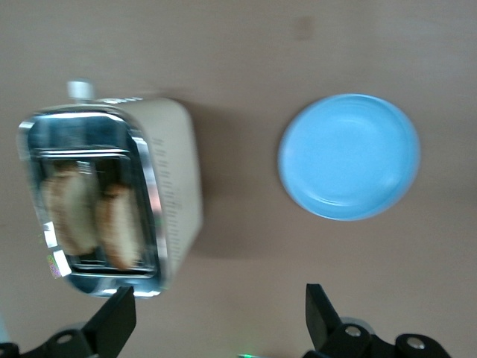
Operator: Moving the round blue plate seen at (348, 152) horizontally to reach the speckled crust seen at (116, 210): right or left?
1. left 2. right
Robot: 1
Operator: Relative to where the round blue plate seen at (348, 152) is, is the speckled crust farther from the lens or closer to it?
1. farther 2. closer
Robot: 2
Operator: is the round blue plate seen at (348, 152) down or up from the speckled crust in the frame
1. down 2. up
Robot: 2
Operator: Is the width of the speckled crust smaller than 1 inch?
1. Yes 2. No
Robot: 2
